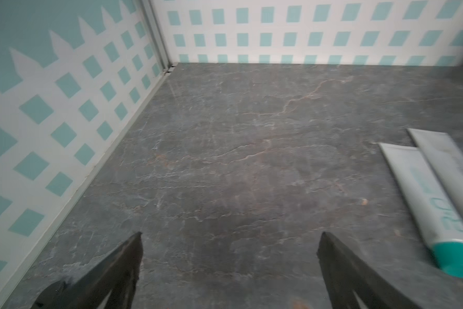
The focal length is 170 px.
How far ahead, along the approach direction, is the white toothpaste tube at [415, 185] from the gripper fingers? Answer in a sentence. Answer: The approach-axis offset between the TCP and the white toothpaste tube at [415, 185] is 11.3 cm.
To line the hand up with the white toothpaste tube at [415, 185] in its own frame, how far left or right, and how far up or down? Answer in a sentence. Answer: The alignment correction needed for the white toothpaste tube at [415, 185] in the gripper's frame is 23.5 cm right and 5.0 cm down.
